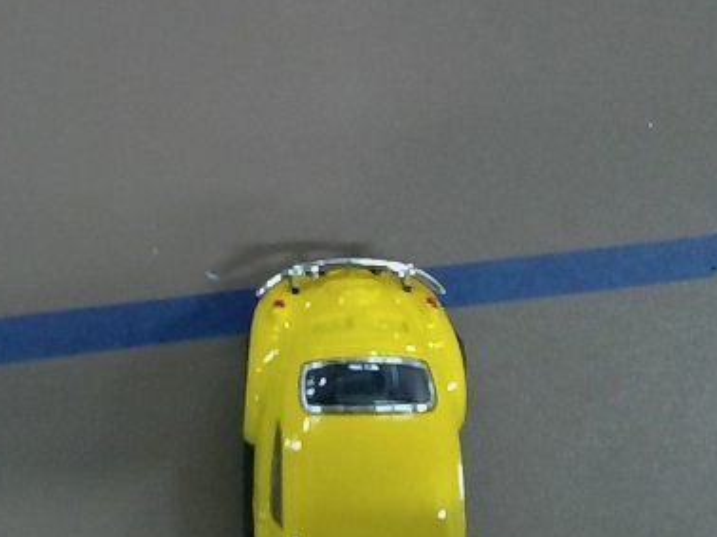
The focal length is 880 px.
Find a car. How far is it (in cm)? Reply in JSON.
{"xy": [355, 391], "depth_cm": 15.7}
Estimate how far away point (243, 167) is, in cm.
20.0
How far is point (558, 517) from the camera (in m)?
0.201
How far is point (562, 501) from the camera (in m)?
0.201
